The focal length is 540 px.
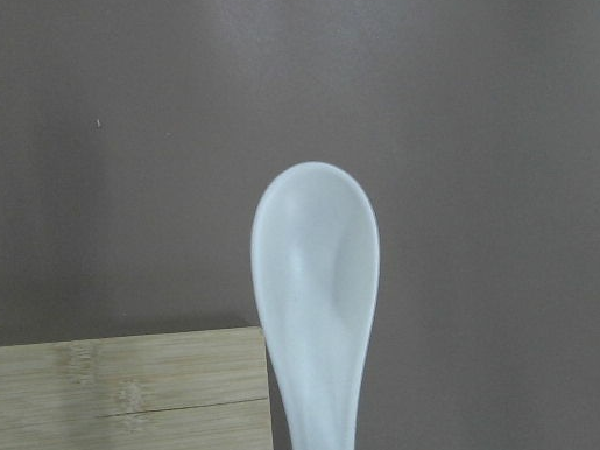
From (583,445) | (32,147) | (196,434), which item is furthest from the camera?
(583,445)

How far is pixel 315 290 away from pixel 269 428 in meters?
0.120

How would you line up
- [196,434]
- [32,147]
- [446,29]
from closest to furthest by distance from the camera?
[196,434] < [32,147] < [446,29]

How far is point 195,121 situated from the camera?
290mm

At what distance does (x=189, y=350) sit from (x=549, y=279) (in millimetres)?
213

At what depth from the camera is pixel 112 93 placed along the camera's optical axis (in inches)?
11.10

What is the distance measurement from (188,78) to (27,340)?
6.12 inches

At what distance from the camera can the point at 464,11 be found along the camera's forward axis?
0.351 meters

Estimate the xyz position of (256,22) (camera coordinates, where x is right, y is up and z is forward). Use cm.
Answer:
(-2.5, 11.7, 31.2)

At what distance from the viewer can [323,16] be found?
323mm

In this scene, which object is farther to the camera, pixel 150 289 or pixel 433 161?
pixel 433 161

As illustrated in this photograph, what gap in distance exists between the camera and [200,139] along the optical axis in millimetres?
289

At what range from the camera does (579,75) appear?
1.193 ft

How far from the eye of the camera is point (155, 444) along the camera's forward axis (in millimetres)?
238

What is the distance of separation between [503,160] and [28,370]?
281 mm

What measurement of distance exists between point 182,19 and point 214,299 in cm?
15.7

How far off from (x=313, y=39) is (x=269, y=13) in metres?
0.030

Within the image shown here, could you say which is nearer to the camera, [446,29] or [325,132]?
[325,132]

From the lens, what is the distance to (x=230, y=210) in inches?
11.22

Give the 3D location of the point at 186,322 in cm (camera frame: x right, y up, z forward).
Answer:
(-5.6, -4.8, 26.7)

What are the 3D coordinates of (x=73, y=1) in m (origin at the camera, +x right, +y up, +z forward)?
(-0.122, 0.120, 0.287)

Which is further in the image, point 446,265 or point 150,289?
point 446,265

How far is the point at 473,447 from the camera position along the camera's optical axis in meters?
0.291
